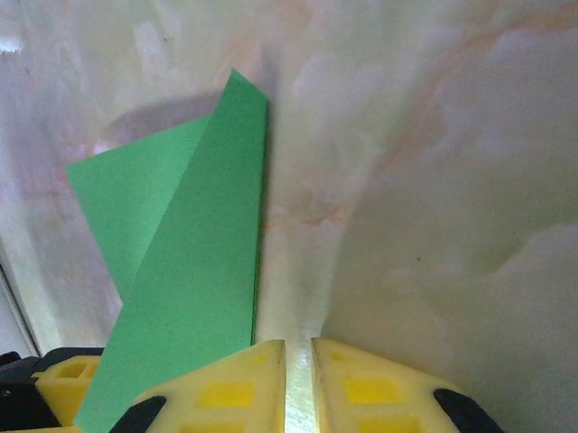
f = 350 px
* **nearest pick (the point at (108,322), the paper @ (190,271)):** the paper @ (190,271)
* **range to the point at (284,330):** 10.0 cm
* **the point at (315,182) distance from viewpoint:** 7.7 cm
* **the point at (133,84) depth (from camera):** 11.2 cm
* **range the paper @ (190,271) to the point at (108,322):** 13.1 cm
* **the point at (248,234) depth value:** 9.4 cm
* **the point at (401,379) z distance from camera:** 6.8 cm
